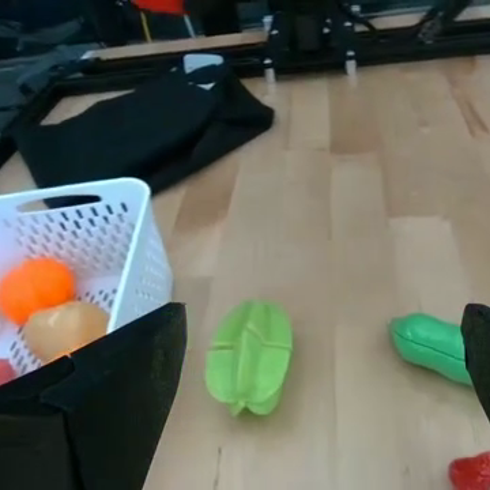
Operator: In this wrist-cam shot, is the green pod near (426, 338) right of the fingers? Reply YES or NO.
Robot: YES
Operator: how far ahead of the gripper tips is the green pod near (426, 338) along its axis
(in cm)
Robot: 12.7
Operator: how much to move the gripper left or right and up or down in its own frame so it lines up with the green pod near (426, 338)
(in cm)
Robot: right by 7.2 / down by 8.1
